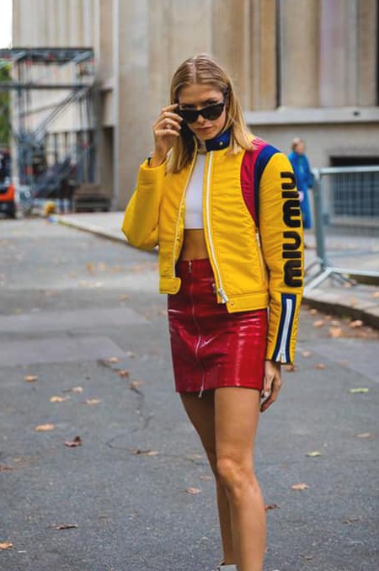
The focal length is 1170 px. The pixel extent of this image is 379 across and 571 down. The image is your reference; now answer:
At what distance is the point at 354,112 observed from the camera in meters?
26.6

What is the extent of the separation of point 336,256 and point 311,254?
464cm

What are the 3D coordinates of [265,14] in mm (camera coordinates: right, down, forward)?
(2063, -7327, 31556)

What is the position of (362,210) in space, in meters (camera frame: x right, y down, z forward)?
(2.14, -0.93, 14.45)

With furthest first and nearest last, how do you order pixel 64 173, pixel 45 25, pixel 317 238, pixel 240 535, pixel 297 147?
pixel 45 25 → pixel 64 173 → pixel 297 147 → pixel 317 238 → pixel 240 535

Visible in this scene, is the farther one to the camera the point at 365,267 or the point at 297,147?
the point at 297,147

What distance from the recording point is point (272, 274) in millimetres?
4000

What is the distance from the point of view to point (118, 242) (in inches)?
1050

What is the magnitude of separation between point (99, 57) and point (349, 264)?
1114 inches

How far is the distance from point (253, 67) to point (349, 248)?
58.4 ft

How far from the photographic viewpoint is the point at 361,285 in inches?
596

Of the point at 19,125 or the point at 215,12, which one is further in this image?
the point at 19,125

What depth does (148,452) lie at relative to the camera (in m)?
7.09

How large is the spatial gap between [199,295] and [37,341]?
26.0ft

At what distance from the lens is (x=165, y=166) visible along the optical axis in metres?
4.13

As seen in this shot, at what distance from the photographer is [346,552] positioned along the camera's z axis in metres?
5.13

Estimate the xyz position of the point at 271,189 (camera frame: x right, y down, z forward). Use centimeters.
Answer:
(28, -33, 397)

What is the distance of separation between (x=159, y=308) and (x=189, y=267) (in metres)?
10.3

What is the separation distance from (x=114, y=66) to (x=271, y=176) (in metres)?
35.9

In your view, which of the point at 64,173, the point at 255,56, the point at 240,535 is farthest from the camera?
the point at 64,173

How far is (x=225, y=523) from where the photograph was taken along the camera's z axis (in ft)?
13.8

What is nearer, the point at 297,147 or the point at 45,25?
the point at 297,147

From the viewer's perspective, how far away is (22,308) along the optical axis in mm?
14532
